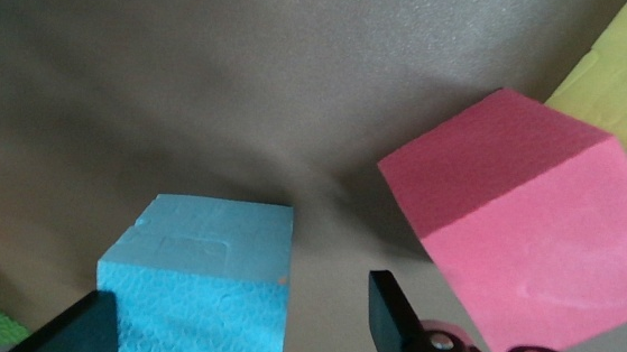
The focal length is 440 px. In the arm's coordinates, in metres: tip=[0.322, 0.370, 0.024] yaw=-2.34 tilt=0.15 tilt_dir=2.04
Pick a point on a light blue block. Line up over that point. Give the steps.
Light blue block: pixel (202, 296)
Going straight down, the gripper lands at: (241, 277)
Offset right in the image ≈ -0.008 m
Offset up in the image ≈ 0.013 m (as if seen from straight overhead; perspective puts the point's pixel below the landing spot)
Image right, in the arm's axes = (cos(yaw), sin(yaw)) = (cos(-2.34), sin(-2.34)) = (-0.696, -0.718)
Image up, in the arm's axes = (-sin(yaw), cos(yaw)) = (0.718, -0.696)
Move = offset right × image right + offset up × image up = -0.008 × (-0.696, -0.718) + 0.013 × (0.718, -0.696) = (0.015, -0.003) m
New position = tip + move = (0.322, 0.370) + (0.015, -0.003) = (0.337, 0.367) m
Distance to move = √(0.015² + (-0.003)²) = 0.015 m
Lined up to begin with (within 0.02 m)? 0.015 < 0.02, so yes
